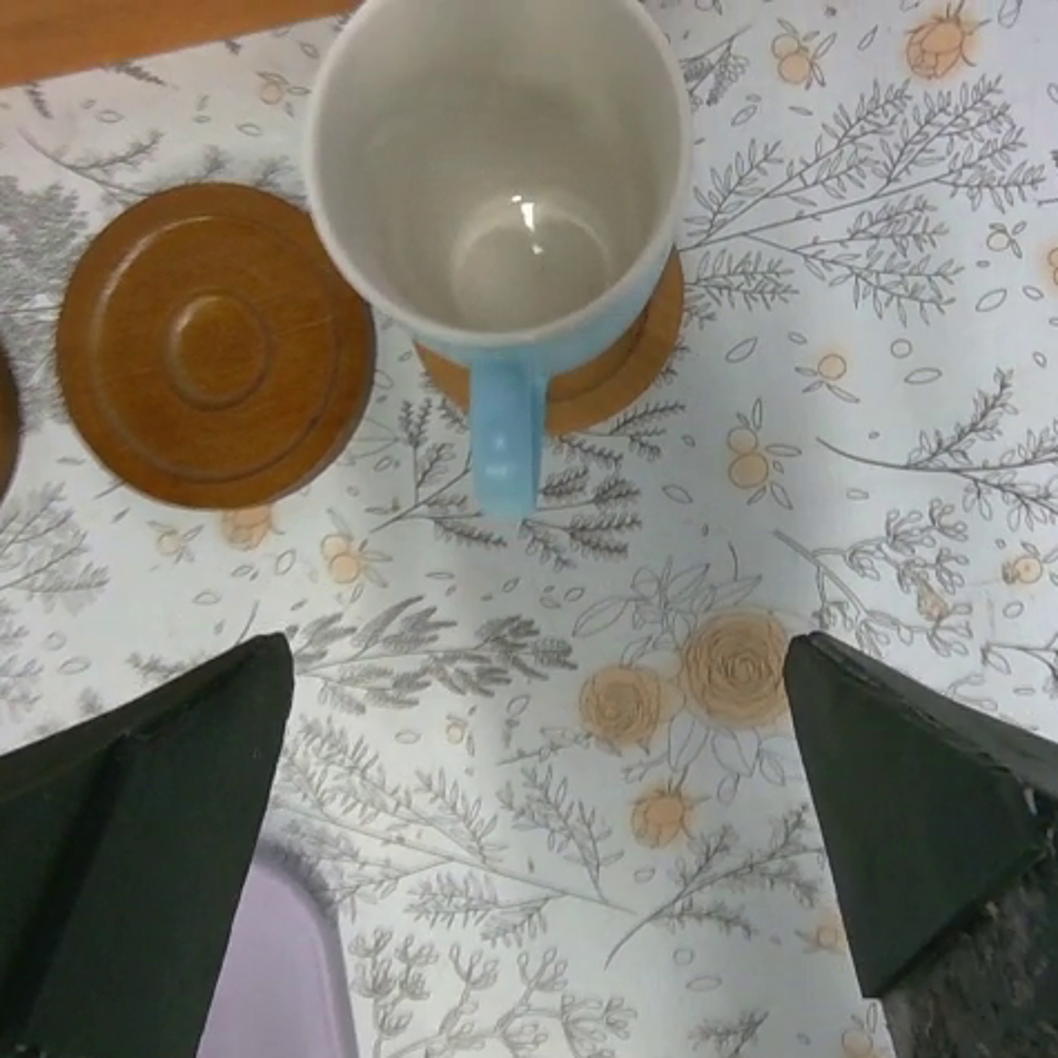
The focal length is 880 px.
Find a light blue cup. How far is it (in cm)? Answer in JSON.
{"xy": [502, 143], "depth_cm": 24.6}
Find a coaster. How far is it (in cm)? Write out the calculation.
Location: (214, 344)
Endpoints: (120, 215), (299, 484)
Size in the image = sqrt((299 - 120)^2 + (484 - 215)^2) = 323 px
Actual size: about 11.0 cm
Depth = focal length * actual size / size in the image = 880 * 11.0 / 323 = 30.0 cm
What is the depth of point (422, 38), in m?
0.195
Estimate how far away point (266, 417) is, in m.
0.289
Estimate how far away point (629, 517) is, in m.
0.288
